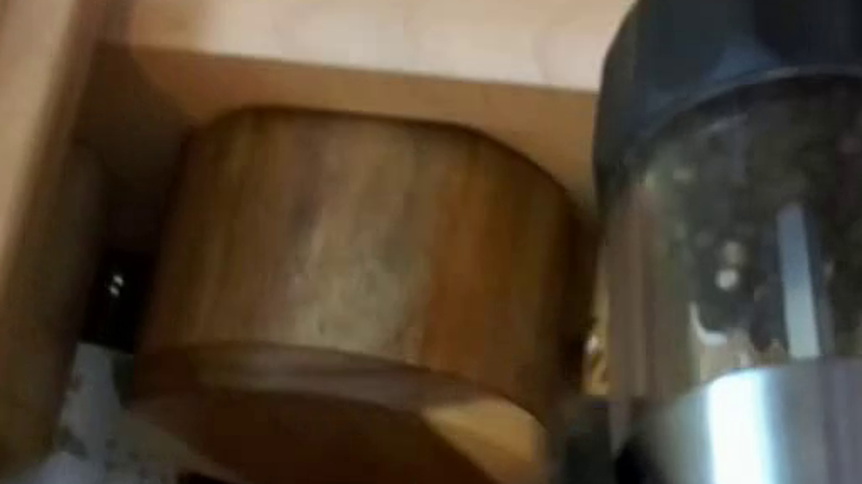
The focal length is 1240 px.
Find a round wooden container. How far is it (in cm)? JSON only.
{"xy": [356, 361], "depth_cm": 23.5}
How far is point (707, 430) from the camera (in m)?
0.133
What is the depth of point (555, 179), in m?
0.269
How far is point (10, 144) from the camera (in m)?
0.202
